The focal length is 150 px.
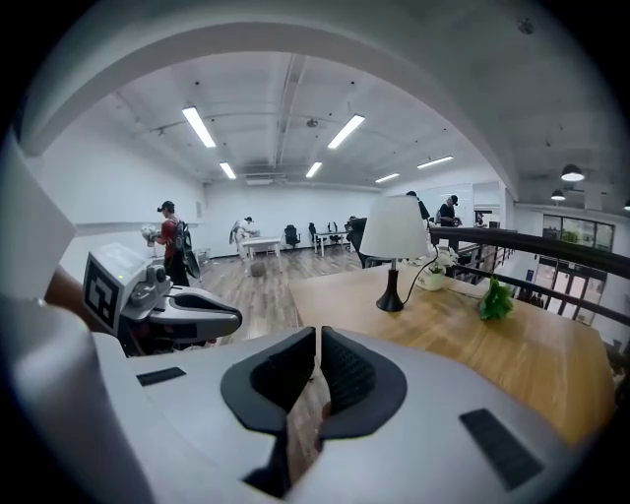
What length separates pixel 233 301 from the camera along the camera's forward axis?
2.208 meters

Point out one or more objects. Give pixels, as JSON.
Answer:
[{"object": "dark cord", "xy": [409, 293]}, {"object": "railing", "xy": [532, 240]}]

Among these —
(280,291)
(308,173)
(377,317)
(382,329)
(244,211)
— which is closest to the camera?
(382,329)

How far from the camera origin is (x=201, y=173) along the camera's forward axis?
422.2 cm

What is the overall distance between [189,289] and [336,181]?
23.007 feet

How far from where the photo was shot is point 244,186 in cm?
552.5

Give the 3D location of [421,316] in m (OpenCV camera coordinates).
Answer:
(0.343, 0.209, 0.415)

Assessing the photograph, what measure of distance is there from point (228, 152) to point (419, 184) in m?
6.999

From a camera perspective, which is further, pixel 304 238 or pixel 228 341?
pixel 304 238

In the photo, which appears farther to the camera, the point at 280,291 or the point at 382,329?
the point at 280,291

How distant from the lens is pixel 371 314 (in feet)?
1.547

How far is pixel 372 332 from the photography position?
1.266 feet

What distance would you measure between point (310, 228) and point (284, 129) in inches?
149.14

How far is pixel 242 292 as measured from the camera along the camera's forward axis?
2537mm

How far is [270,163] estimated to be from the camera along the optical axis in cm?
502.4

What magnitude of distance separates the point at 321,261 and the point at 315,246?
5.025ft

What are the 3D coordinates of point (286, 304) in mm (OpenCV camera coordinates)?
(-458, 755, 2104)

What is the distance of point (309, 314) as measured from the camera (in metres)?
0.499
